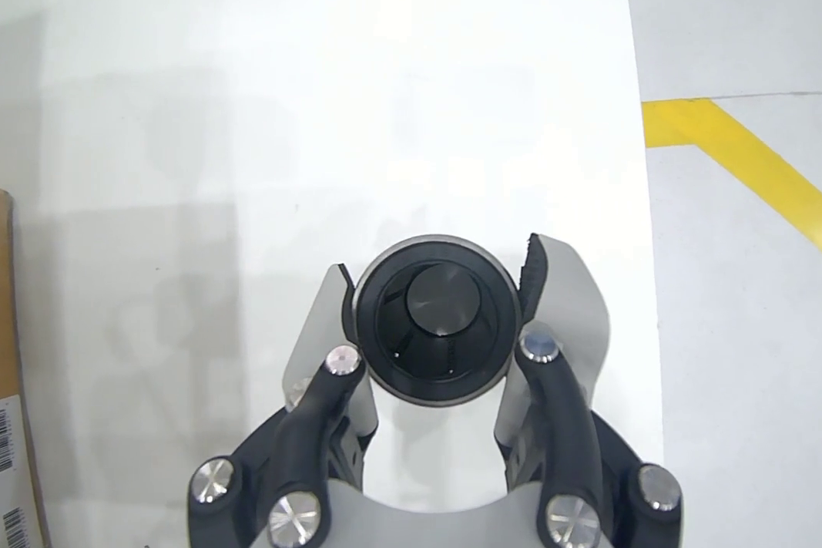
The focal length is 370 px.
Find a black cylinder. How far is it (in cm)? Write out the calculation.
Location: (434, 329)
Edge pixels: (431, 237), (443, 405)
Size in pixels = sqrt((443 - 431)**2 + (405 - 237)**2) = 168 px
Physical size ~ 4.8 cm
Depth = focal length * physical size / size in pixels = 370 * 4.8 / 168 = 10.6 cm
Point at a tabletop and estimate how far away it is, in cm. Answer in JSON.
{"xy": [353, 68], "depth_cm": 17.4}
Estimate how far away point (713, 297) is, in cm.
73.1
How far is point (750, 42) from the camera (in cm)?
74.4
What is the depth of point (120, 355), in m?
0.18
